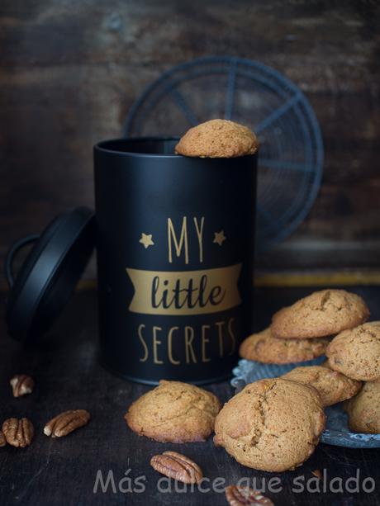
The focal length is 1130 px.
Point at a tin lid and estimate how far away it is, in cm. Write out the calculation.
Position in the image: (48, 273)
Endpoints: (13, 336), (83, 207)
Size in the image = √((83 - 13)² + (336 - 207)²) = 147 px
True size ≈ 10.4 cm
Depth = focal length · true size / size in the image = 1130 · 10.4 / 147 = 79.9 cm
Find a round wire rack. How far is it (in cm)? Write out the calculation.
Position in the image: (253, 111)
Endpoints: (170, 69), (317, 190)
Size in the image = √((317 - 170)² + (190 - 69)²) = 190 px
True size ≈ 16.9 cm
Depth = focal length · true size / size in the image = 1130 · 16.9 / 190 = 100.5 cm
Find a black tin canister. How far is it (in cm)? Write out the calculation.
Position in the image: (172, 260)
Endpoints: (167, 139), (178, 379)
Size in the image = √((178 - 167)² + (379 - 139)²) = 240 px
True size ≈ 16.3 cm
Depth = focal length · true size / size in the image = 1130 · 16.3 / 240 = 76.7 cm
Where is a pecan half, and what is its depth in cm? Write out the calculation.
Position in the image: (177, 467)
Endpoints: (151, 458), (202, 476)
Size in the image = √((202 - 151)² + (476 - 458)²) = 54 px
True size ≈ 3.3 cm
Depth = focal length · true size / size in the image = 1130 · 3.3 / 54 = 69.1 cm
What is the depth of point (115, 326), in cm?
79.3
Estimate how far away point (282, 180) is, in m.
1.023
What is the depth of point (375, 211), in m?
1.046
